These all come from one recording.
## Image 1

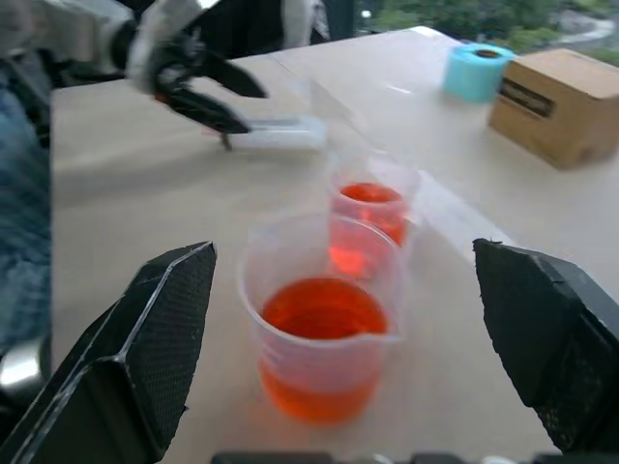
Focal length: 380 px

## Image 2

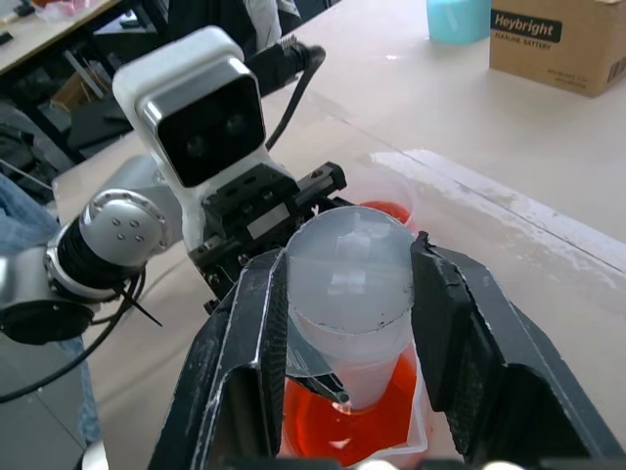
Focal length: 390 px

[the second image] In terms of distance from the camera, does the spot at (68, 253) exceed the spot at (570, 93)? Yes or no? No
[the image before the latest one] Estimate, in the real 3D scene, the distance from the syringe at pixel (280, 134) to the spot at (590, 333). 42 cm
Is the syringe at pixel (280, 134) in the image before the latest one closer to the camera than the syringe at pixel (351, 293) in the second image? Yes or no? No
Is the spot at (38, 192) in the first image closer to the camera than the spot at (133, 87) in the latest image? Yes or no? No
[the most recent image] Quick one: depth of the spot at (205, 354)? 6 cm
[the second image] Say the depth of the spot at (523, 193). 32 cm
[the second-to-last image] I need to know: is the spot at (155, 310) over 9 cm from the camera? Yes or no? No
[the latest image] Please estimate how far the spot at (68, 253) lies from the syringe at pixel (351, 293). 24 cm
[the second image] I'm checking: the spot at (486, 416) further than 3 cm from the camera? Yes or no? Yes
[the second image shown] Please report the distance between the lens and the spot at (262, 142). 17 cm
